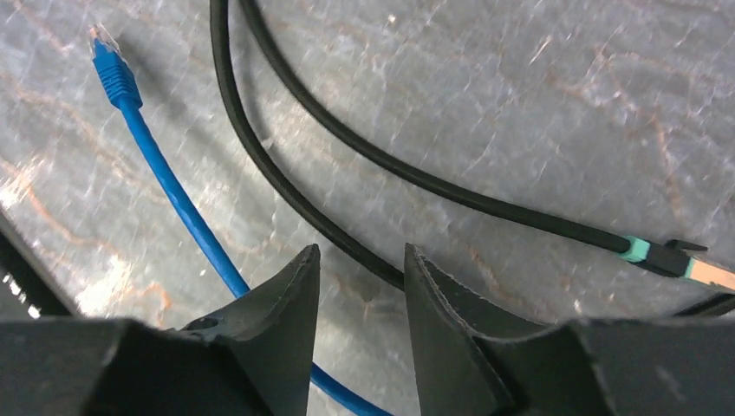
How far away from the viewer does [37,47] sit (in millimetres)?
170

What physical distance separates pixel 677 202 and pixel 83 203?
259 millimetres

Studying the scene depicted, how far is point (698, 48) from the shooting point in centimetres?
14.3

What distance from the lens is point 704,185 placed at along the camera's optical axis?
14.7cm

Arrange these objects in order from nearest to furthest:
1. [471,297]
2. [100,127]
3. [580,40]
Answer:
[471,297], [580,40], [100,127]

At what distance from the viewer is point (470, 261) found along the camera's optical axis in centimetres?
15.9

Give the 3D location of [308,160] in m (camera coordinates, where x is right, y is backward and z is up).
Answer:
(-0.025, -0.162, 0.021)

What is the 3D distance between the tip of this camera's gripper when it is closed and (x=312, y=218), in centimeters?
2.7

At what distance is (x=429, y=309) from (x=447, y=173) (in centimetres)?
8.2

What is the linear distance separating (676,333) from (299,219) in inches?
5.65

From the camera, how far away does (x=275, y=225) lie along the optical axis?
16.6 centimetres

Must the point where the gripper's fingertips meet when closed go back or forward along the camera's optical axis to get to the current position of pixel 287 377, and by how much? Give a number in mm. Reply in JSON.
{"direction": "back", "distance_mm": 69}

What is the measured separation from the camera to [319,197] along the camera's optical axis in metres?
0.163

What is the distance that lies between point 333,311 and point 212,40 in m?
0.128

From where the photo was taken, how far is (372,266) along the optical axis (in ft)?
0.522

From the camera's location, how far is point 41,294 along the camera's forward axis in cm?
18.1

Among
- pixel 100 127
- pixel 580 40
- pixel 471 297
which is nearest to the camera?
pixel 471 297

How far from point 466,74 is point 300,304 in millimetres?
113

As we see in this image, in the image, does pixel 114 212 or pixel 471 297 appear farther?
pixel 114 212

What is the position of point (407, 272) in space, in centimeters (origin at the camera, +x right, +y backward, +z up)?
(1.4, -12.7, -2.1)

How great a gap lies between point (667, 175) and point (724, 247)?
1.44 inches

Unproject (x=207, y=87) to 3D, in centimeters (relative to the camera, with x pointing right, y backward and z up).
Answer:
(-7.0, -16.4, 5.4)

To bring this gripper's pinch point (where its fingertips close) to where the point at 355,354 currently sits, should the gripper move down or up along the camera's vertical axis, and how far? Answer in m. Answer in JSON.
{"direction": "down", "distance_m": 0.048}

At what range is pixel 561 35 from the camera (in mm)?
148

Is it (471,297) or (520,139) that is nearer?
(471,297)

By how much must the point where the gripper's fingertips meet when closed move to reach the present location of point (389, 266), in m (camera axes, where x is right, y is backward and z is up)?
(0.011, -0.011, -0.007)

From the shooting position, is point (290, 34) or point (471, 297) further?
point (290, 34)
